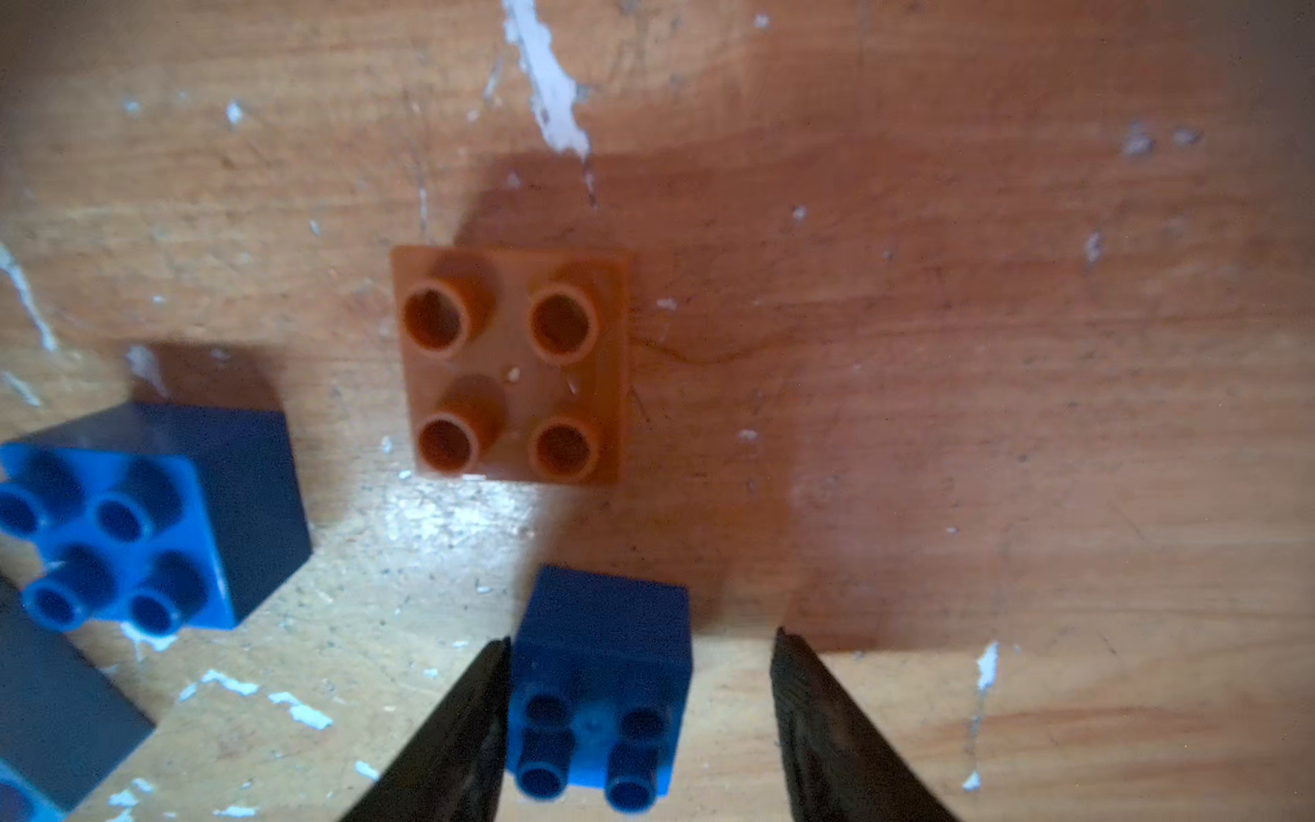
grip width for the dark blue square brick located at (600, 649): 0.03 metres
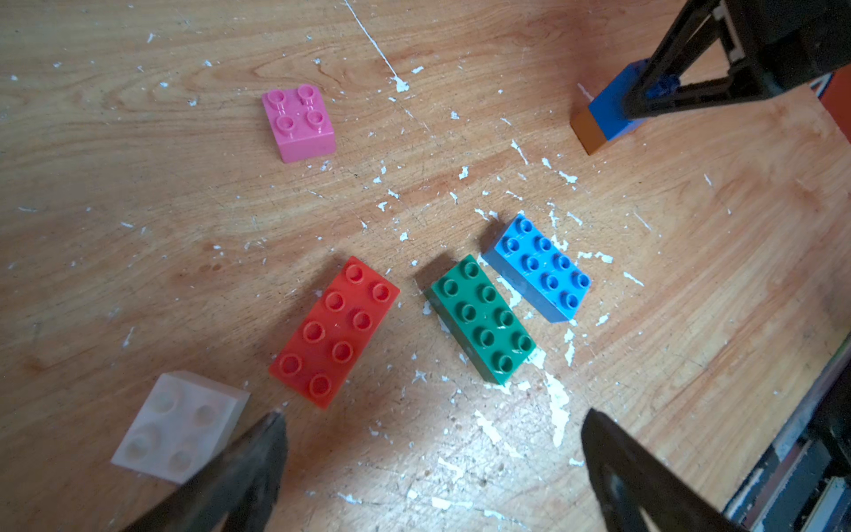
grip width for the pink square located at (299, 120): 0.03 metres
